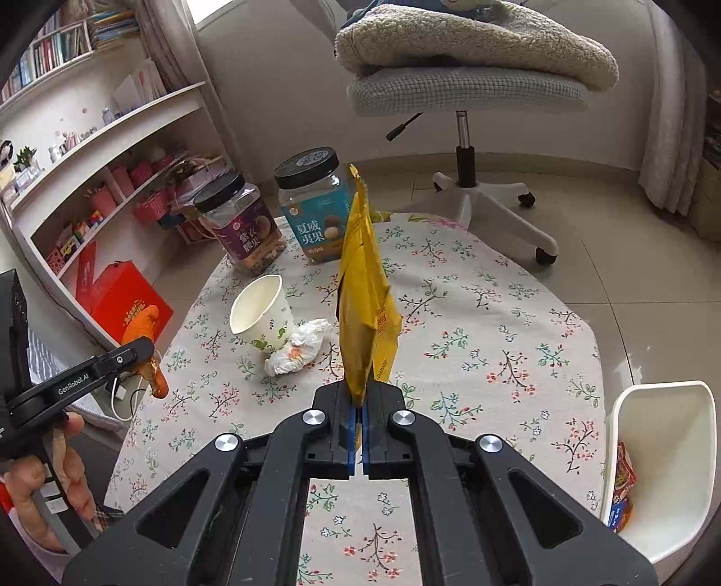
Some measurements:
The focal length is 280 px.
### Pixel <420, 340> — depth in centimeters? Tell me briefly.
30.4 centimetres, roughly.

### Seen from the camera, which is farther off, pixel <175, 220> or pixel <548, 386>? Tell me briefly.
Pixel <175, 220> is farther.

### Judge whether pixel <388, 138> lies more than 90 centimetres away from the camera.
No.

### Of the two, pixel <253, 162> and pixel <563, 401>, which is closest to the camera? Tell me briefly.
Pixel <563, 401> is nearer.

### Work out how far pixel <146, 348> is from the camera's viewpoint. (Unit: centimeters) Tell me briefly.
Looks like 17.1 centimetres.

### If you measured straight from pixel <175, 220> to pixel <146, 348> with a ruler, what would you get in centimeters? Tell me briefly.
Roughly 126.9 centimetres.

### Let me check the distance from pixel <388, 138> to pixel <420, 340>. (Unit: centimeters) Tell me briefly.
54.3 centimetres

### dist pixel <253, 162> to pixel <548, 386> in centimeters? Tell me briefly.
The distance is about 148.5 centimetres.

